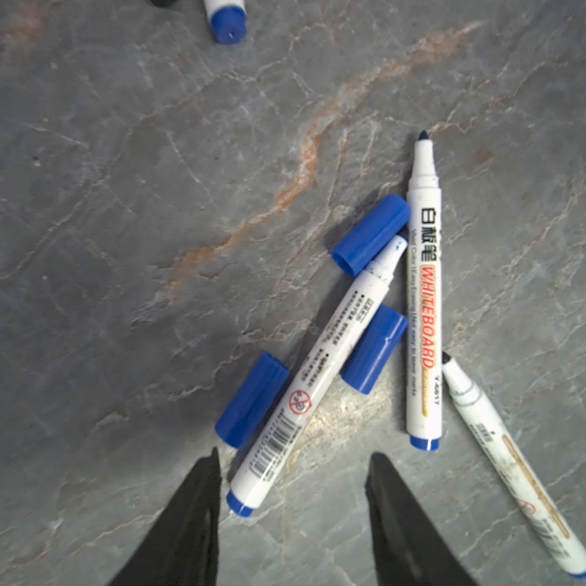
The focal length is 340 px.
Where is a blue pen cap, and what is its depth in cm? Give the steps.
Position in the image: (387, 326)
Edge pixels: (352, 386), (396, 312)
Apparent size = sqrt((396 - 352)^2 + (386 - 312)^2) = 86 px
Real size ≈ 3.4 cm
Distance = focal length * real size / apparent size = 340 * 3.4 / 86 = 13.4 cm
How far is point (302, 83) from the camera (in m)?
0.140
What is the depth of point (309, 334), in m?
0.145
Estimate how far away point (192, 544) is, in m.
0.072
